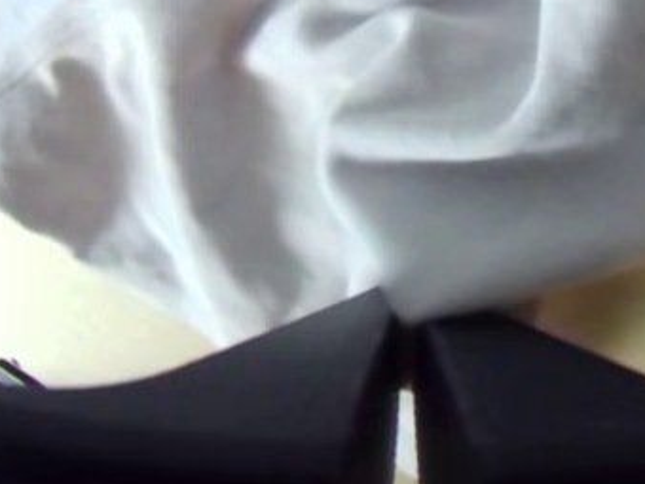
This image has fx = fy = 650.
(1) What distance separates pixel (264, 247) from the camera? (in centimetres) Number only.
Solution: 14.9
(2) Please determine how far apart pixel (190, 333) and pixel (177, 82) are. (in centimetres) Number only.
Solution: 11.0
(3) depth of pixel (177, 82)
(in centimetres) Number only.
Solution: 12.9
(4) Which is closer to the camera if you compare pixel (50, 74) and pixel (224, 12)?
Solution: pixel (224, 12)
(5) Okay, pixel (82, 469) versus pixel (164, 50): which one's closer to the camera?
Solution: pixel (82, 469)
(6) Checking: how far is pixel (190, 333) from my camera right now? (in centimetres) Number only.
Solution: 21.8
